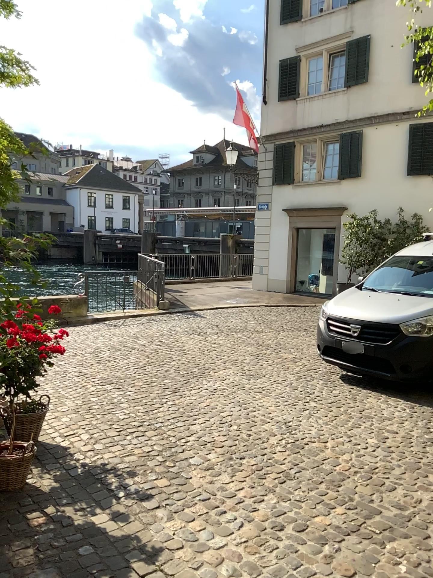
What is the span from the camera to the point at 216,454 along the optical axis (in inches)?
142

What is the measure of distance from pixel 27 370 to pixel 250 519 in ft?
5.58

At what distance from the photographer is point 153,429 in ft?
13.4

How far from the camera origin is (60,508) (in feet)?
9.41

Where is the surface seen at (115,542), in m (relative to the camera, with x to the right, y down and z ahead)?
(-0.54, 1.35, 2.54)

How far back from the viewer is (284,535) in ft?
8.42

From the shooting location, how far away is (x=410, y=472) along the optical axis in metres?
3.36

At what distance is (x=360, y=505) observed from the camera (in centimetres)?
289

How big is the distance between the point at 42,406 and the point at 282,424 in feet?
6.63

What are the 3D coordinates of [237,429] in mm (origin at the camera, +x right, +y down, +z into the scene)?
(166, 1212, 4105)

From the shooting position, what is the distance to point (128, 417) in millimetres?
4344

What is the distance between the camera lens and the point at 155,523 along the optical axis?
2.70m

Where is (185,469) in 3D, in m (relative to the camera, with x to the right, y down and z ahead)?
(-0.23, 1.27, 3.34)

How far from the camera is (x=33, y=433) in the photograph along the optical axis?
3.30 metres

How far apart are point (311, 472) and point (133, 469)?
4.07 feet
